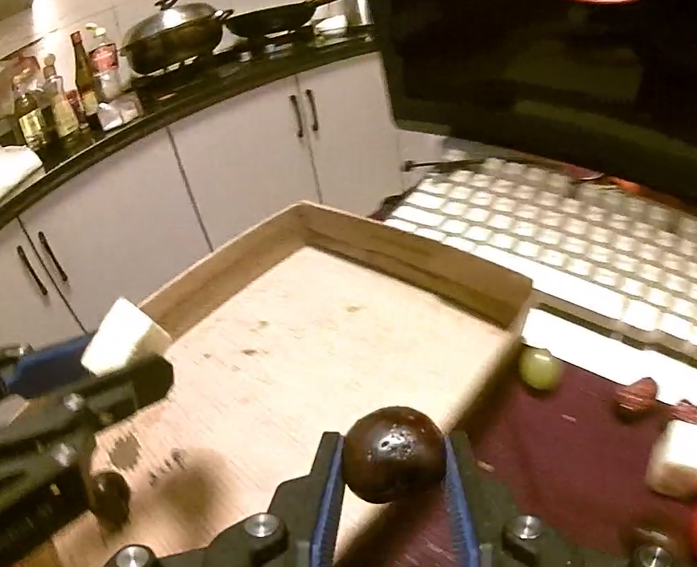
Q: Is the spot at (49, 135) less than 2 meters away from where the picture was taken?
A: Yep
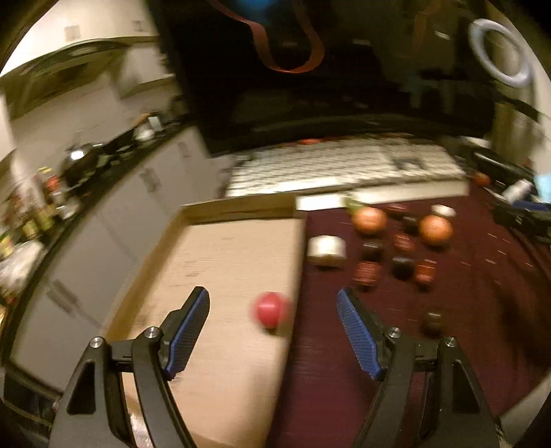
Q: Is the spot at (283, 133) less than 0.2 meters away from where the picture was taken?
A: Nope
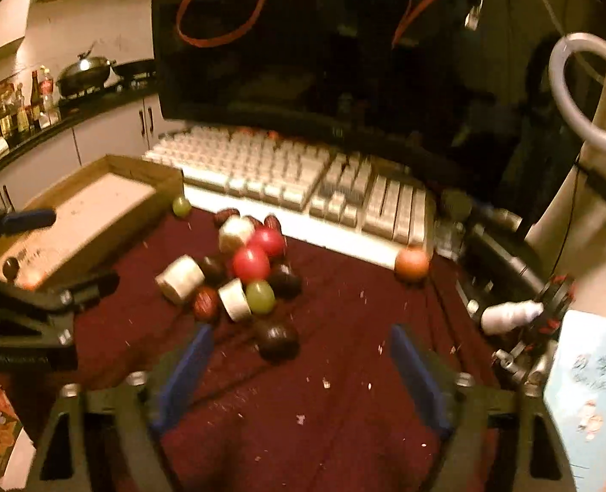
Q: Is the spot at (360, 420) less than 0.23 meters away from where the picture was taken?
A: Yep
